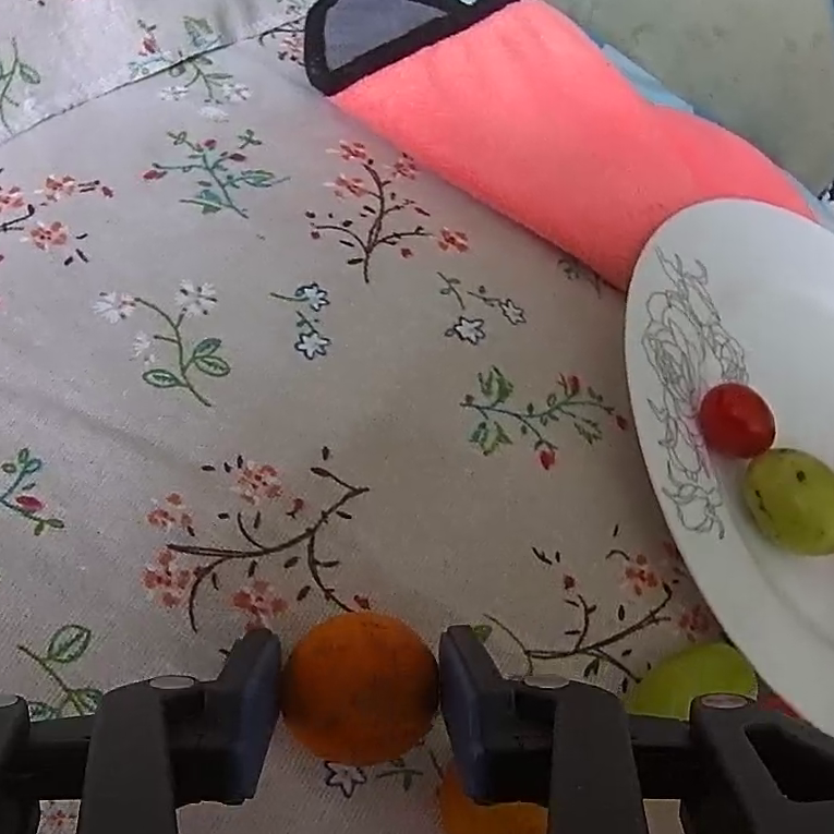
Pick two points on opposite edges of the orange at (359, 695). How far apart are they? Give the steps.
Actual span ≈ 2.8 cm
Edge pixels: (359, 612), (359, 764)
Span in the image = 764 - 612 = 152 px
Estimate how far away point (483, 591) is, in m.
0.19
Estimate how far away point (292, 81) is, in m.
0.27
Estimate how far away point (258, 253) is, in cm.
22.0
